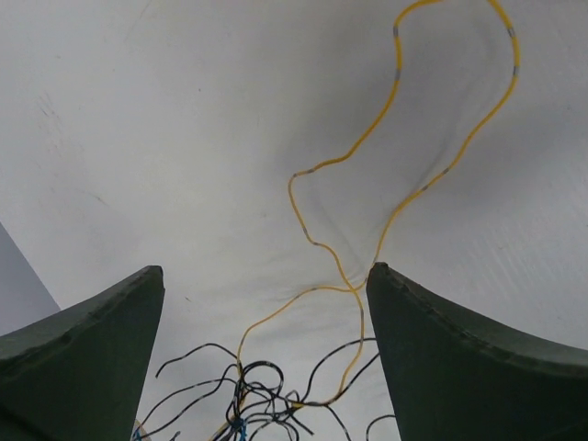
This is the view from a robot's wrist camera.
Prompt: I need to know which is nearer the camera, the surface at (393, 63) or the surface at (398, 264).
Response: The surface at (393, 63)

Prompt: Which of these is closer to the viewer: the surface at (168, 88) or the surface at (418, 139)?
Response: The surface at (418, 139)

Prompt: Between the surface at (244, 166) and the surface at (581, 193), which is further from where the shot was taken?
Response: The surface at (244, 166)

